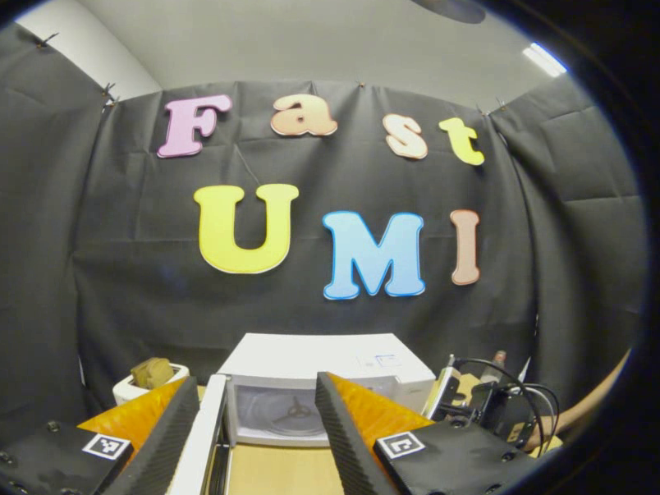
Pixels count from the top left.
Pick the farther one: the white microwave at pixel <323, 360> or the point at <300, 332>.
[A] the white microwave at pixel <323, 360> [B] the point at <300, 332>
[B]
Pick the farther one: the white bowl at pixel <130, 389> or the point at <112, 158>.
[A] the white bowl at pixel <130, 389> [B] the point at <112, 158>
[B]
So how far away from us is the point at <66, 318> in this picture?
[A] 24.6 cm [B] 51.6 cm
[B]
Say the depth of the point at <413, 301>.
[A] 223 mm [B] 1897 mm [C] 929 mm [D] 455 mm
[C]
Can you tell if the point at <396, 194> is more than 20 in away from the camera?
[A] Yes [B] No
[A]
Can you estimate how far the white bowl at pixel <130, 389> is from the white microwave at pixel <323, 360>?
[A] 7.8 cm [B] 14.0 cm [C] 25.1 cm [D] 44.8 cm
[D]
